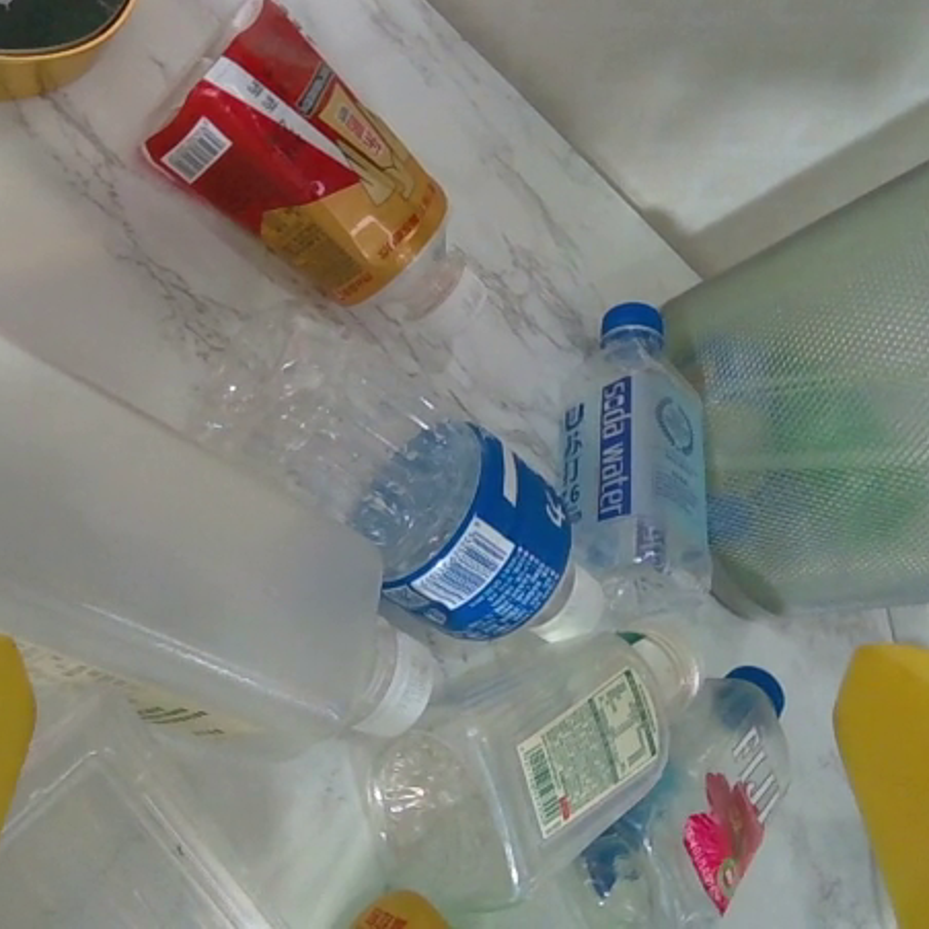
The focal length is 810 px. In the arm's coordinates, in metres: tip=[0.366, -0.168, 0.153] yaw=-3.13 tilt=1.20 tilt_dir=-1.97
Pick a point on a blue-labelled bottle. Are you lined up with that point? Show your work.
Blue-labelled bottle: pixel (469, 529)
Going straight down, the gripper lands at: (98, 745)
Gap right in the picture ≈ 0.099 m
Gap up in the picture ≈ 0.072 m
Picture right, in the arm's axes = (cos(yaw), sin(yaw)) = (cos(-3.13), sin(-3.13)) = (-1.000, -0.012)
Picture up, in the arm's axes = (-sin(yaw), cos(yaw)) = (0.012, -1.000)
Move = gap right × picture right + gap up × picture up = 0.099 × (-1.000, -0.012) + 0.072 × (0.012, -1.000) = (-0.098, -0.073) m
Goal = tip + move = (0.366, -0.168) + (-0.098, -0.073) = (0.268, -0.241) m
Distance to move = √((-0.098)² + (-0.073)²) = 0.122 m
Lined up (within 0.02 m)? 0.122 ≥ 0.02, so no
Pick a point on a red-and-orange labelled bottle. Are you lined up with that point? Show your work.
Red-and-orange labelled bottle: pixel (301, 159)
Going straight down, the gripper lands at: (98, 745)
Gap right in the picture ≈ 0.028 m
Gap up in the picture ≈ 0.177 m
Picture right, in the arm's axes = (cos(yaw), sin(yaw)) = (cos(-3.13), sin(-3.13)) = (-1.000, -0.012)
Picture up, in the arm's axes = (-sin(yaw), cos(yaw)) = (0.012, -1.000)
Move = gap right × picture right + gap up × picture up = 0.028 × (-1.000, -0.012) + 0.177 × (0.012, -1.000) = (-0.026, -0.177) m
Goal = tip + move = (0.366, -0.168) + (-0.026, -0.177) = (0.340, -0.345) m
Distance to move = √((-0.026)² + (-0.177)²) = 0.179 m
Lined up (within 0.02 m)? 0.179 ≥ 0.02, so no
